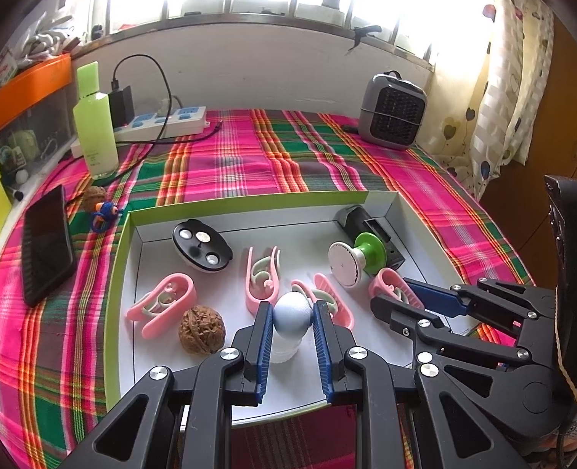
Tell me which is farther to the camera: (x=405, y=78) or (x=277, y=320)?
(x=405, y=78)

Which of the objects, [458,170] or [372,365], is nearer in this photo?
[372,365]

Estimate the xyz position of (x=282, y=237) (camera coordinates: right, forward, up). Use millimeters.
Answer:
(-5, 195, -3)

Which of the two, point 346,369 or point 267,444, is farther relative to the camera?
point 267,444

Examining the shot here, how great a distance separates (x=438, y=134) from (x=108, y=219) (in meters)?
0.769

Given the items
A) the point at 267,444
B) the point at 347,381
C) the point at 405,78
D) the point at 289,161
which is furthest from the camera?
the point at 405,78

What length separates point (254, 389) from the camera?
2.49 inches

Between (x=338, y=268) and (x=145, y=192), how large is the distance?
8.17 inches

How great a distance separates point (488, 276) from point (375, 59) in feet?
1.836

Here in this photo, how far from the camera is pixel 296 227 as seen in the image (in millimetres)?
205

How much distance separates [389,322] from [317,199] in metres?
0.112

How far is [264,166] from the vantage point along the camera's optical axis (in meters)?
0.264

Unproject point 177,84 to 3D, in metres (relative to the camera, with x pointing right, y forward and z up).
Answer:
(-0.246, 0.402, 0.336)

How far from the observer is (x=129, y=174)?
0.238 m

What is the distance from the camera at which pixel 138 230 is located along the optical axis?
0.161 m

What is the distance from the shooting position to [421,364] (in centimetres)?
6.4

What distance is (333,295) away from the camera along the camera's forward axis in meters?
0.146

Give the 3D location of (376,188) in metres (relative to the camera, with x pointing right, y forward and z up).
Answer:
(0.109, 0.275, 0.058)

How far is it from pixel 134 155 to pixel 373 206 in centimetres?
31.8

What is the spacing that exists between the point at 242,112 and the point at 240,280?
1.203 feet

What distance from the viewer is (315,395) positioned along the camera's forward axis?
0.114 meters

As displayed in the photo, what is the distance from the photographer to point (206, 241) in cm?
15.1

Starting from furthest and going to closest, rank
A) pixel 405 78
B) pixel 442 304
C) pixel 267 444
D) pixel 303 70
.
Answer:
1. pixel 405 78
2. pixel 303 70
3. pixel 442 304
4. pixel 267 444
